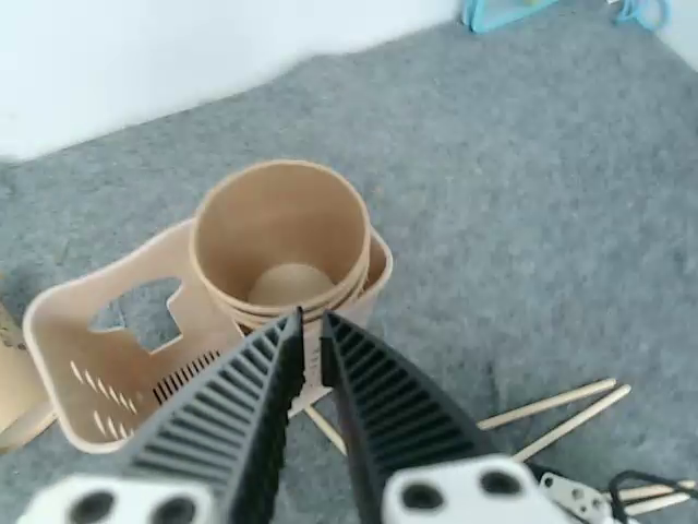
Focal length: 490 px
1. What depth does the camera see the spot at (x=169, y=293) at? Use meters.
0.371m
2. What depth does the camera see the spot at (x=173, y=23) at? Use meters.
0.383m
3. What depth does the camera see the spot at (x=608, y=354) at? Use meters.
0.388m
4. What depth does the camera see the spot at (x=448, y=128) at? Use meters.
0.485m
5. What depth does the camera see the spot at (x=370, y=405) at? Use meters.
0.097m
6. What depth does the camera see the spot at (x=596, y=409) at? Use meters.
0.364m
